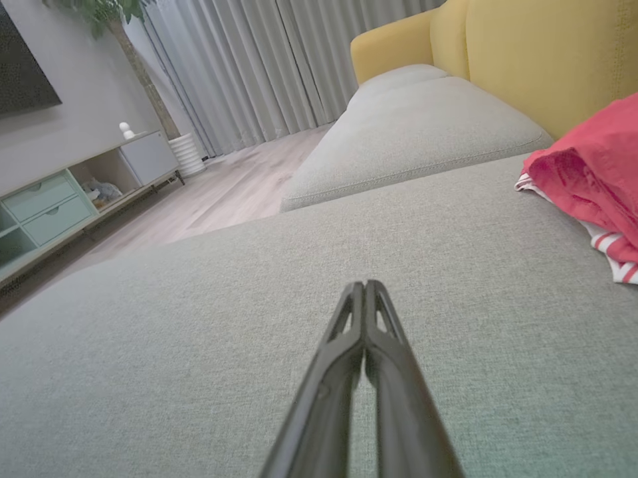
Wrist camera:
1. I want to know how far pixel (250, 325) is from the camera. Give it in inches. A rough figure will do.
approx. 10 inches
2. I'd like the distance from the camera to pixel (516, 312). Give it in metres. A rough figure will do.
approx. 0.18 metres
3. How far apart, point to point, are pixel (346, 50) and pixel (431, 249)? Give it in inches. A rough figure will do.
approx. 140 inches
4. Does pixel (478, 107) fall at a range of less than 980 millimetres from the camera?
yes
